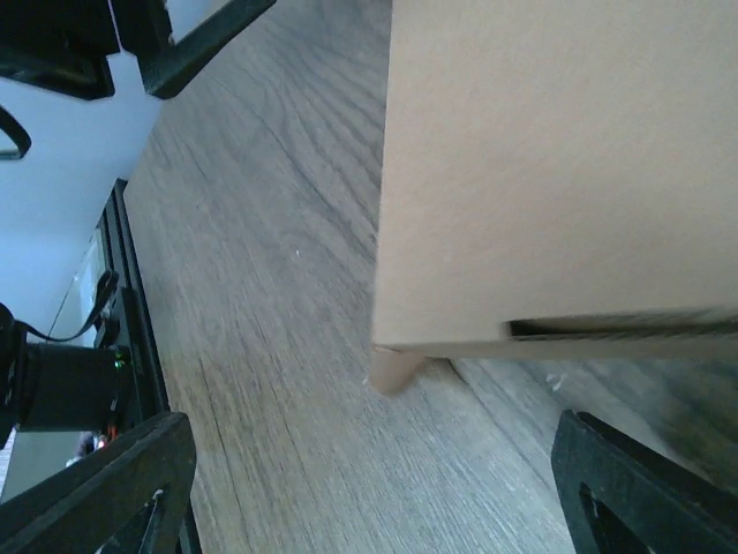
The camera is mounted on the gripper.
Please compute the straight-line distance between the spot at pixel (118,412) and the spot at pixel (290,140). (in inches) 9.3
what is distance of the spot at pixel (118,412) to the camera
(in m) 0.330
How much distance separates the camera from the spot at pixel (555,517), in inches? 4.7
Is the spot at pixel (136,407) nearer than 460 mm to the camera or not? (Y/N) Y
